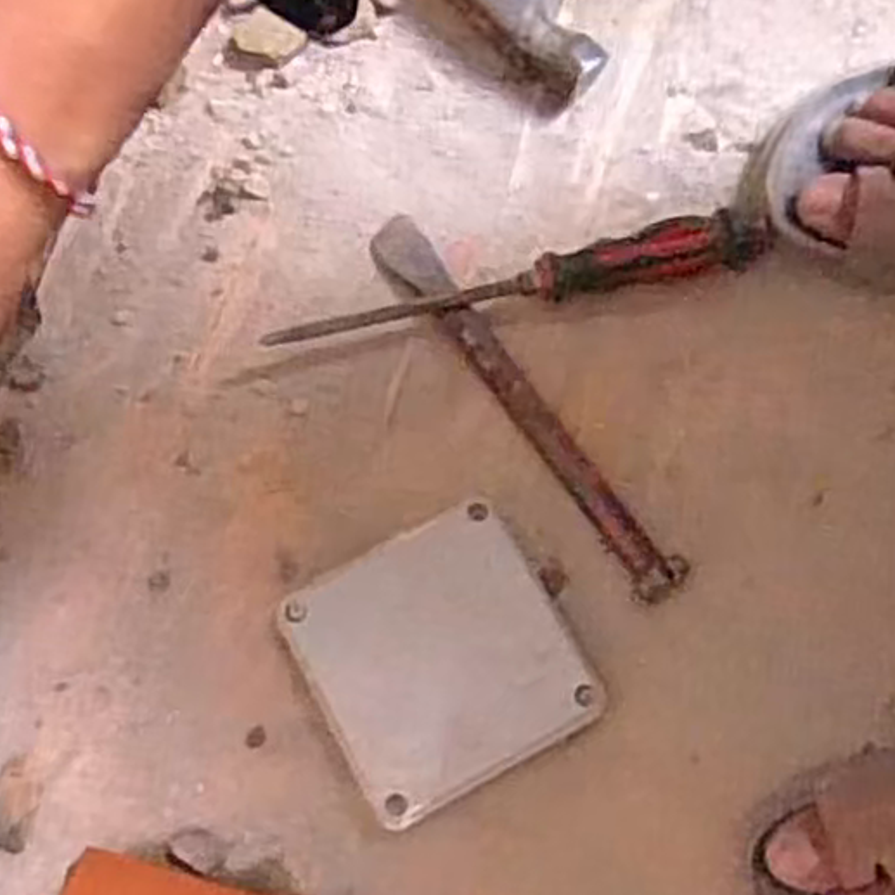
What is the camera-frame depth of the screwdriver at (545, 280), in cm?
54.4
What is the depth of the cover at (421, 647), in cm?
51.1
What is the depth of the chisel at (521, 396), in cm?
53.4
